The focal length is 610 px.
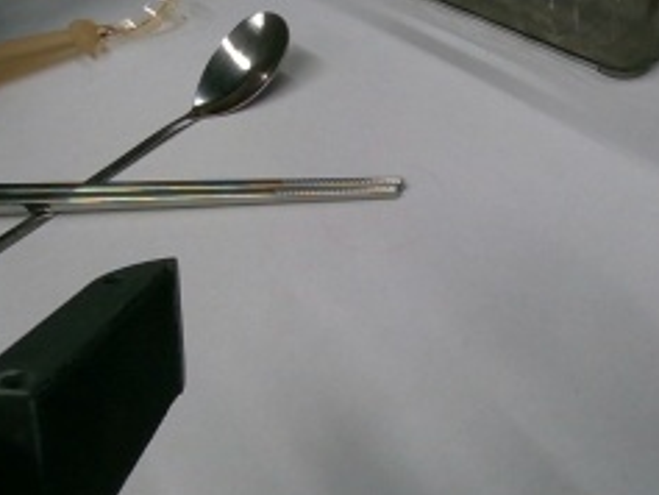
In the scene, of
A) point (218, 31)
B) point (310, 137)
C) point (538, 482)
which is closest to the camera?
point (538, 482)

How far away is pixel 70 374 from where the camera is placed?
0.067 metres

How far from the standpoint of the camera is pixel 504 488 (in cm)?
12.8

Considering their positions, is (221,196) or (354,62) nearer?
(221,196)

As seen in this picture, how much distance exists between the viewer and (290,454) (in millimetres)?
145

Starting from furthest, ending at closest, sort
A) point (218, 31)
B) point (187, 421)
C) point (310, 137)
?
point (218, 31)
point (310, 137)
point (187, 421)

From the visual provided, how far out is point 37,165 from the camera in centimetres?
25.3

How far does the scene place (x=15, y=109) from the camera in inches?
11.32

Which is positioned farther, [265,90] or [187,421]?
[265,90]

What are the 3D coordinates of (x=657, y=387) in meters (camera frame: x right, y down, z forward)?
(0.075, 0.032, 0.133)

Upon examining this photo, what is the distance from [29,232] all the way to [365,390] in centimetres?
14.4

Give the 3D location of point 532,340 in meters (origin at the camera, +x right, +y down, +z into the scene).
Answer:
(0.051, 0.023, 0.149)

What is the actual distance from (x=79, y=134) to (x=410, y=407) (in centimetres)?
19.0

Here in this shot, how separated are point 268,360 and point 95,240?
0.087 m

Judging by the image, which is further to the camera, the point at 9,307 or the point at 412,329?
the point at 9,307

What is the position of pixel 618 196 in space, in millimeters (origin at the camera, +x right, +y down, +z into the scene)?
(85, -15, 171)

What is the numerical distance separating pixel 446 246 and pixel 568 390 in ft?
0.180

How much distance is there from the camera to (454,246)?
0.571 ft

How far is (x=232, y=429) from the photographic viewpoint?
0.153 m

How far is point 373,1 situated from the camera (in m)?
0.281

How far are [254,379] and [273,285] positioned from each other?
0.102 ft

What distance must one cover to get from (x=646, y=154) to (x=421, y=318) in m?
0.089

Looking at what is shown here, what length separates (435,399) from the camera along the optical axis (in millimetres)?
145
